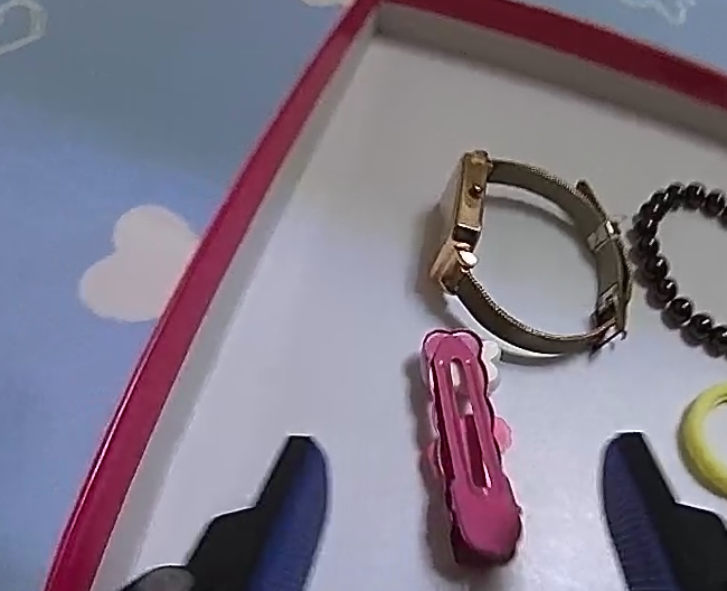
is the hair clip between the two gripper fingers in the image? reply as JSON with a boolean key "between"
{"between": true}
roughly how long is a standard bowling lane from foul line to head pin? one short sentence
It's about 18 meters, or 60 feet.
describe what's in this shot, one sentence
A gripper with two dark blue and black fingers is over a white tray with a red rim holding a gold watch, a pink hair clip, a dark beaded bracelet and part of a yellow ring, on a blue surface with pale cloud and heart shapes.
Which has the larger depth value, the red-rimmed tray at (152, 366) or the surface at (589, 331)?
The surface at (589, 331)
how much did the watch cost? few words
Can't tell from a photo
